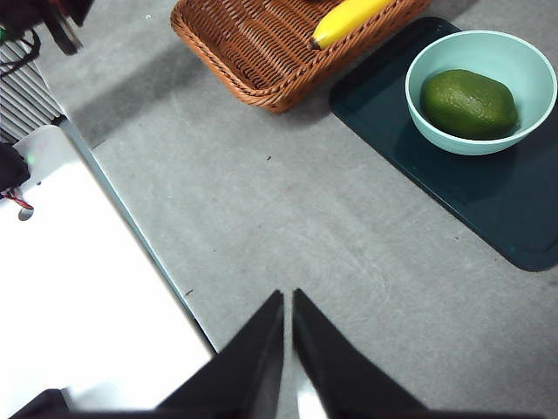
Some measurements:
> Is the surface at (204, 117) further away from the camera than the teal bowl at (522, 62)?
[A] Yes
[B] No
[A]
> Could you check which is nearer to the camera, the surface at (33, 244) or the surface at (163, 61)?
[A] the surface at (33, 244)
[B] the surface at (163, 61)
[A]
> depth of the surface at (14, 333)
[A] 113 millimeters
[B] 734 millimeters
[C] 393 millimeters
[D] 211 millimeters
[C]
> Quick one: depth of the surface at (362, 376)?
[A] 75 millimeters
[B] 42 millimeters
[A]
